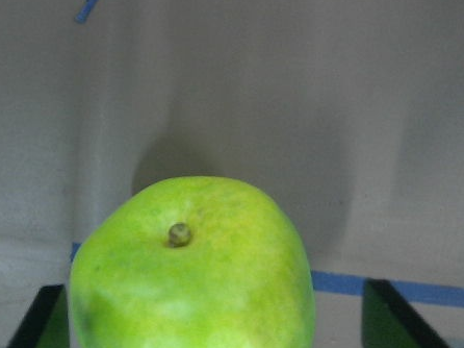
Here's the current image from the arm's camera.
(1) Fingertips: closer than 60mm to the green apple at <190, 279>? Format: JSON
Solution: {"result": true}
